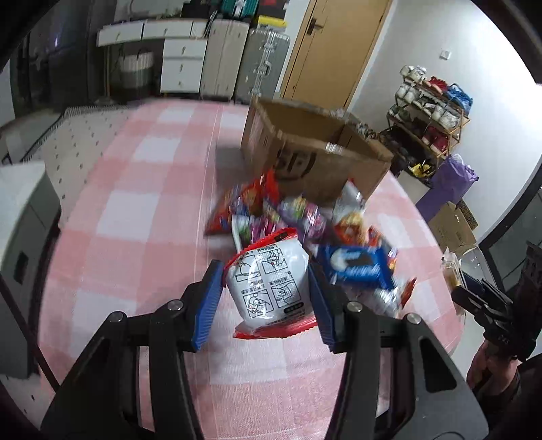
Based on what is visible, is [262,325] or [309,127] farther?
[309,127]

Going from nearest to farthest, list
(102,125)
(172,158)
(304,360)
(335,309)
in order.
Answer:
1. (335,309)
2. (304,360)
3. (172,158)
4. (102,125)

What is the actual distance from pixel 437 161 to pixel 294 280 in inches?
88.18

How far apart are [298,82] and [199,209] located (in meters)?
3.284

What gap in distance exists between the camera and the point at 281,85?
283.6cm

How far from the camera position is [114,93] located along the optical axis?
67.41 inches

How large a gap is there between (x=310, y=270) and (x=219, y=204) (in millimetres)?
267

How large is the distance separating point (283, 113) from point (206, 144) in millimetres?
192

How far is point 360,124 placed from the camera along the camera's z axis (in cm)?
255.4

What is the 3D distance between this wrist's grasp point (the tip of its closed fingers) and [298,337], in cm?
16.8

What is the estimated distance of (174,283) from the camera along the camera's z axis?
24.1cm

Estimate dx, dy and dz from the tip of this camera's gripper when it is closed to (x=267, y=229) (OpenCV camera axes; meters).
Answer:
(0.001, -0.015, 0.125)

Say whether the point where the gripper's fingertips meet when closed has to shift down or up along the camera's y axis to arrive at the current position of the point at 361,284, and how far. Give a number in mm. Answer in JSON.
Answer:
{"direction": "down", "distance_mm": 50}

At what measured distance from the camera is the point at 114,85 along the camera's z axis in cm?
163.5

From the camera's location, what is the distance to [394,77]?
2152 mm

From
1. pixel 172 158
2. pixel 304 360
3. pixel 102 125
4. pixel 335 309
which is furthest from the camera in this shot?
pixel 102 125

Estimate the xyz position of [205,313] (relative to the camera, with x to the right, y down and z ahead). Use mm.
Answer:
(-26, 43, 80)

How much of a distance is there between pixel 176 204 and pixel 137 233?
85 millimetres

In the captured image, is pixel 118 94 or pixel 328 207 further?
pixel 118 94

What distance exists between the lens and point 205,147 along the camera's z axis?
45.5cm

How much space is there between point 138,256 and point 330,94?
12.035ft

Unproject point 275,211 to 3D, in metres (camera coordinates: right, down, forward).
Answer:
(0.012, -0.002, 0.273)

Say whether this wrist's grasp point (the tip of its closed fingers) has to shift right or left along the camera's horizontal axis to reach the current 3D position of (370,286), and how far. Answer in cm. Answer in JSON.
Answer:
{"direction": "right", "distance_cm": 12.6}

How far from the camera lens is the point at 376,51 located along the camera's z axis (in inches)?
91.45

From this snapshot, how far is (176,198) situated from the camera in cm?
33.3

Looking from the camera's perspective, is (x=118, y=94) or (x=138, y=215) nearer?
(x=138, y=215)

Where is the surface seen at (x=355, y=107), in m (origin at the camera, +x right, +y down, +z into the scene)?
(1.564, -1.873, 3.128)
